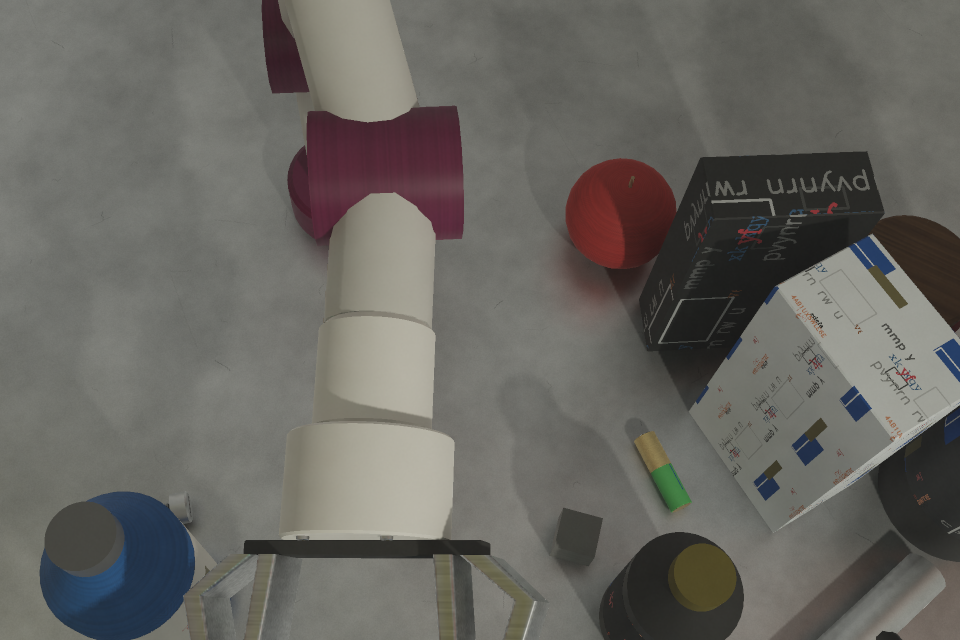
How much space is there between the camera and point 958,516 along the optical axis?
57.3 centimetres

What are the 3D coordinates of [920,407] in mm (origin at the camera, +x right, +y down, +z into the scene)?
(205, 41, 474)

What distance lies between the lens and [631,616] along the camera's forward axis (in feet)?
1.702

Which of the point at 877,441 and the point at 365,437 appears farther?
the point at 877,441

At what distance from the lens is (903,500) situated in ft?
2.014

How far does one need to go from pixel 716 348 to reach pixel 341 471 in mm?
371

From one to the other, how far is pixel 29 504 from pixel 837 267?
481 millimetres

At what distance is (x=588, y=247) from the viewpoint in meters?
0.665

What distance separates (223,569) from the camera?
1.318 feet

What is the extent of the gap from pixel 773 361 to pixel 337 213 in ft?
0.813

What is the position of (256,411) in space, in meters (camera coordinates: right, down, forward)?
(-0.142, 0.058, 0.645)

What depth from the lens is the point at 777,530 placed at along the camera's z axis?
0.629m

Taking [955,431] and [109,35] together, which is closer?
[955,431]

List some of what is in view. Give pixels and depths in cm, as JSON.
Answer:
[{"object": "box", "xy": [829, 381], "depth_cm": 49.3}]

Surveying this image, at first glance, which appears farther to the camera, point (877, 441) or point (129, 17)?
point (129, 17)

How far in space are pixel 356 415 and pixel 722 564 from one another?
205 mm

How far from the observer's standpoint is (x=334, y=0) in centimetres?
42.8

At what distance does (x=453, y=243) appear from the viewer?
70.4 centimetres
